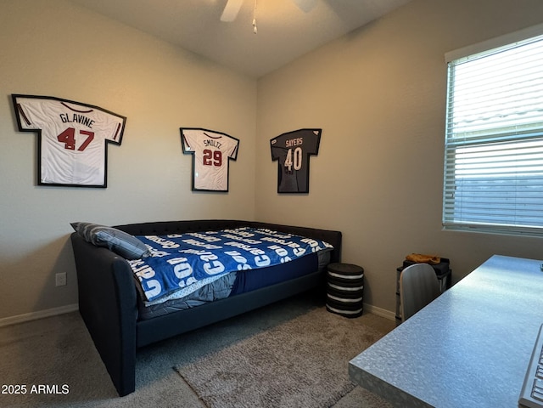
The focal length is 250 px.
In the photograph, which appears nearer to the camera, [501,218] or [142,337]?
[142,337]

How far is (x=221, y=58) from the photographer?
3346 millimetres

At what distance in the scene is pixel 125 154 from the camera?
2.77 meters

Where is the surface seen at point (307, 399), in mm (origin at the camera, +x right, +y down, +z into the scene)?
(199, 1079, 1396)

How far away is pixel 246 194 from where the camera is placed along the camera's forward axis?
3.89 meters

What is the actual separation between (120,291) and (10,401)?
83 cm

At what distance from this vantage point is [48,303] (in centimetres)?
238

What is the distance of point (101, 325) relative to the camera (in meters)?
1.65

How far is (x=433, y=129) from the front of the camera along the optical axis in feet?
7.16

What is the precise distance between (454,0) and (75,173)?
146 inches

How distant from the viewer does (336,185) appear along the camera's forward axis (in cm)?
288

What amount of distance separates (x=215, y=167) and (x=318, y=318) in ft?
7.44

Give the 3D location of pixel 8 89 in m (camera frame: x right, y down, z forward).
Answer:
(-2.25, -0.98, 2.17)

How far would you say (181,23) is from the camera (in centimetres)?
267

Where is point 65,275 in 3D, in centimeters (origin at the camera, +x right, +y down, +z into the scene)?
(-200, 70, 245)

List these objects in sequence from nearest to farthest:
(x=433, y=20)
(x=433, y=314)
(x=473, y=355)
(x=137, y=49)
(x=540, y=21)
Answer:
(x=473, y=355), (x=433, y=314), (x=540, y=21), (x=433, y=20), (x=137, y=49)

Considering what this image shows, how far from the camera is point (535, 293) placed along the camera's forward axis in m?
1.02

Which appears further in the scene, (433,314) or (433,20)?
(433,20)

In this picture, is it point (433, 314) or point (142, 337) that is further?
point (142, 337)

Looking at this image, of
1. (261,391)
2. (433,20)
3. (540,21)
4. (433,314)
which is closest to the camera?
(433,314)

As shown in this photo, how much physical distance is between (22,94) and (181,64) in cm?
161

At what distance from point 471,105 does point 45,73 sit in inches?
146

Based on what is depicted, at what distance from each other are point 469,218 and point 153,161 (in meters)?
3.18
